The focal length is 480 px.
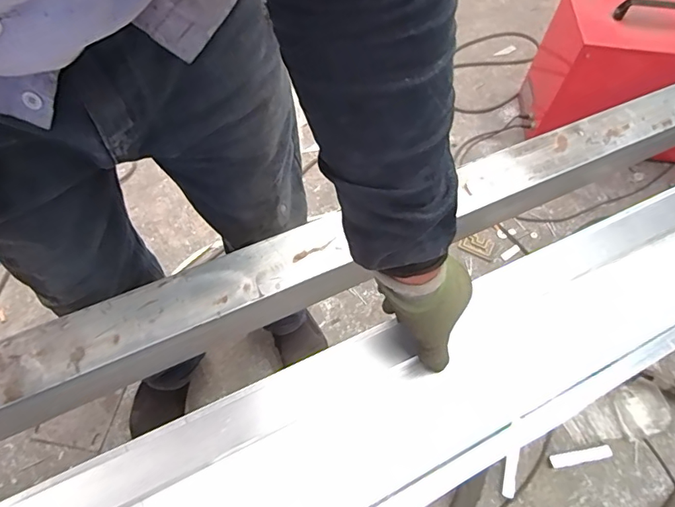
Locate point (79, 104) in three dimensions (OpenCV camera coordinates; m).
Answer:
(-0.214, -0.123, 0.395)

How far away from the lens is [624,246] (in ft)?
1.958

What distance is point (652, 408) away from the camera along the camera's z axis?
101.0 centimetres

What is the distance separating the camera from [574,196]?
1348 mm

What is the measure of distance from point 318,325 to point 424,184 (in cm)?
79.8

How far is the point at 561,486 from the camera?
94.1cm

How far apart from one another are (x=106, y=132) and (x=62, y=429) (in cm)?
77.5

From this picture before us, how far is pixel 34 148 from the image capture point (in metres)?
0.453

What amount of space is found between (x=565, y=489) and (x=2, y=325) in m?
1.238

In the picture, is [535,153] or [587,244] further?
[535,153]

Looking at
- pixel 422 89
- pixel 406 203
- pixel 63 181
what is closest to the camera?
pixel 422 89

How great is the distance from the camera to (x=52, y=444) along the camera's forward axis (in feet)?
3.051

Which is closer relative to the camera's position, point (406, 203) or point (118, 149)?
point (406, 203)

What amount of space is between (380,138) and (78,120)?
0.895 ft

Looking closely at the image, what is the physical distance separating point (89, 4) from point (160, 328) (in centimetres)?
37.9

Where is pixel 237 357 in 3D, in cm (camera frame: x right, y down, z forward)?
(-21.8, 22.6, 103.6)

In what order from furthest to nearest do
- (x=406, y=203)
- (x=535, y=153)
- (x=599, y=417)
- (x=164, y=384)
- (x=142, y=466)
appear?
(x=599, y=417), (x=164, y=384), (x=535, y=153), (x=142, y=466), (x=406, y=203)

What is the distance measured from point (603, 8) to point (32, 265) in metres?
1.365

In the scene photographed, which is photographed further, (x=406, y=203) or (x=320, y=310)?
(x=320, y=310)

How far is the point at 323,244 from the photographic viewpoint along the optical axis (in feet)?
2.014

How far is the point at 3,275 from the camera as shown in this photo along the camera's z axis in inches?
44.57

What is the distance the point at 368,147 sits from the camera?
30.1cm

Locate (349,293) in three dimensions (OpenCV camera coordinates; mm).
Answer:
(28, 95, 1140)
